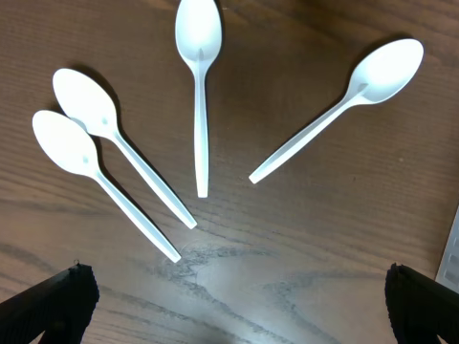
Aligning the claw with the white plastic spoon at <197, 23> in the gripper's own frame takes thirty-one millimetres to the left and seventy-one millimetres up.
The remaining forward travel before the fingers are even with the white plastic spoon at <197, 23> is two hundred three millimetres.
